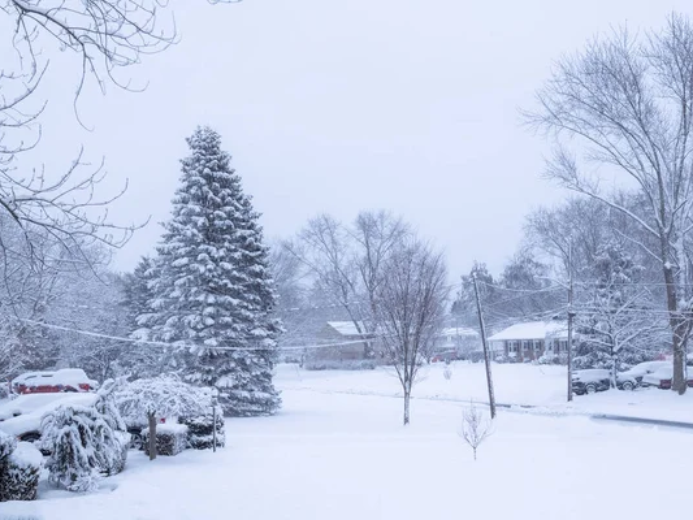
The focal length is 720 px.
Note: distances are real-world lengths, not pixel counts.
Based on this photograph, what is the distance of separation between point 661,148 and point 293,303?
43.0 m

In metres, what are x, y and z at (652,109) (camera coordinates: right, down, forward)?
(12.63, -6.21, 29.38)

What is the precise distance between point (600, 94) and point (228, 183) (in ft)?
53.0

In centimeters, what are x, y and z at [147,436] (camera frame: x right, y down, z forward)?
(-429, 380, 1556)

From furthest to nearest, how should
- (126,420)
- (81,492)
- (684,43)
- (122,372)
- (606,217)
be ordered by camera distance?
(606,217) > (122,372) > (684,43) > (126,420) > (81,492)

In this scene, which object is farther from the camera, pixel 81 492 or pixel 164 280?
pixel 164 280

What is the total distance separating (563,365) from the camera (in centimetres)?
5343

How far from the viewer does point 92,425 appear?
12.1 m

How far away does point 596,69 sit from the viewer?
1132 inches

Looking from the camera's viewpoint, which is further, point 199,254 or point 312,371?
point 312,371

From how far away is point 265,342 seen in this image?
102 ft

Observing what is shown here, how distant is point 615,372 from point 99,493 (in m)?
32.7

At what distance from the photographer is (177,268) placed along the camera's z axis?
3119cm

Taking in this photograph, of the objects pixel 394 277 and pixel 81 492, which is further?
pixel 394 277

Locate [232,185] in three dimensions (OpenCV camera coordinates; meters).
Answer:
(-5.07, -3.31, 31.89)

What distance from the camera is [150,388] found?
1595 cm

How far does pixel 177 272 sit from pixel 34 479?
22.3m

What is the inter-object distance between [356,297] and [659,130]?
131ft

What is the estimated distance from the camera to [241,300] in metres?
30.9

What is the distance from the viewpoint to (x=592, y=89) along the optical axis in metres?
28.9

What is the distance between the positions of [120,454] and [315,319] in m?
58.5

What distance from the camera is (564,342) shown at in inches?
2372

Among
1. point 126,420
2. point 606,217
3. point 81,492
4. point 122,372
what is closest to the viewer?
point 81,492
